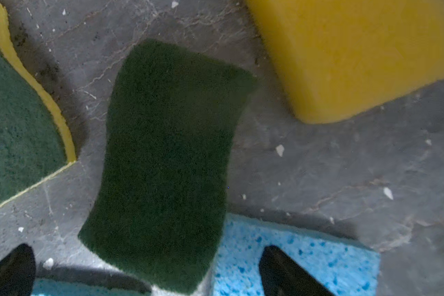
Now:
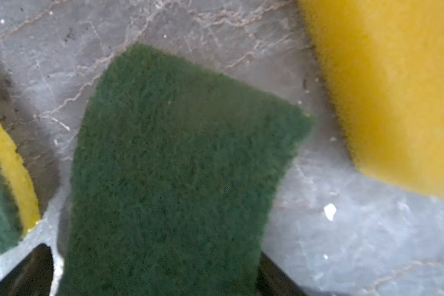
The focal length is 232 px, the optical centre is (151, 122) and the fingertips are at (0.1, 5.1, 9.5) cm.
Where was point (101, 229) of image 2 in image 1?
[125, 152]
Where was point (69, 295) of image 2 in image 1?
[105, 196]
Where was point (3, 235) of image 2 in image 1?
[55, 157]
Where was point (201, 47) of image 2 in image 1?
[183, 40]
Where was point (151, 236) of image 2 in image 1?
[157, 154]
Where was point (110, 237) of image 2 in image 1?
[131, 157]
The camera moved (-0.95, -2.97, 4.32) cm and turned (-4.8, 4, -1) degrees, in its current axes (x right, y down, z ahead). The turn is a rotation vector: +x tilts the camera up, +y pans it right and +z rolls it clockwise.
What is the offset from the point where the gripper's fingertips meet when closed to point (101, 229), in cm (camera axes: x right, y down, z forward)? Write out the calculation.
Match in image 1: (125, 152)
Lens distortion: small
With the camera's turn undone = (125, 152) rotated by (4.8, -4, 1) degrees = (108, 132)
Disparity in y = 132 - 229 = -97 px
Pixels from centre = 132 - 122 = 10 px
Depth = (focal length * move down - pixels from centre * move ahead) / disparity = (232 * (-2.97) - 10 * 4.32) / (-97) = (-689.04 - 43.2) / (-97) = -732.24 / (-97) = 7.5 cm
Right of the camera: about -1.6 cm
Down from the camera: about 3.3 cm
From the fingertips = (right, down, depth) - fingertips = (-1.6, 3.3, 7.5) - (0.1, 5.1, 9.5) = (-1.7, -1.8, -2.0) cm
Is that point where the fingertips would close? no
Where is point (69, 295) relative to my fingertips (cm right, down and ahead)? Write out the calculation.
Match in image 1: (105, 196)
Lens distortion: small
With the camera's turn undone = (105, 196) rotated by (4.8, -4, 1) degrees = (88, 175)
Disparity in y = 175 - 295 = -120 px
Pixels from centre = 175 - 122 = 53 px
Depth = (focal length * move down - pixels from centre * move ahead) / disparity = (232 * (-2.97) - 53 * 4.32) / (-120) = (-689.04 - 228.96) / (-120) = -918 / (-120) = 7.7 cm
Right of the camera: about -2.7 cm
Down from the camera: about 5.3 cm
From the fingertips = (right, down, depth) - fingertips = (-2.7, 5.3, 7.7) - (0.1, 5.1, 9.5) = (-2.8, 0.2, -1.8) cm
Is that point where the fingertips would close? maybe
